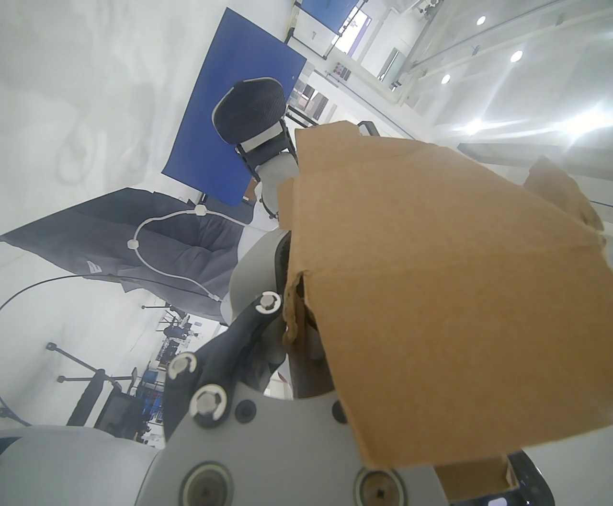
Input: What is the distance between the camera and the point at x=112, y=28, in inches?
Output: 7.6 inches from the camera.
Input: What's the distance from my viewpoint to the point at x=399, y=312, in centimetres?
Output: I'd say 6.7 centimetres.
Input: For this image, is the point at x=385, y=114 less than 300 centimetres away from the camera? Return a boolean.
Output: False
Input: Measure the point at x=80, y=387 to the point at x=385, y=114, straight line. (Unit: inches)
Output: Roughly 275.6 inches.
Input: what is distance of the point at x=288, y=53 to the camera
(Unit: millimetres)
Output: Looks like 517 millimetres.
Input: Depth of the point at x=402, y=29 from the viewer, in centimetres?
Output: Looks like 506.7 centimetres.
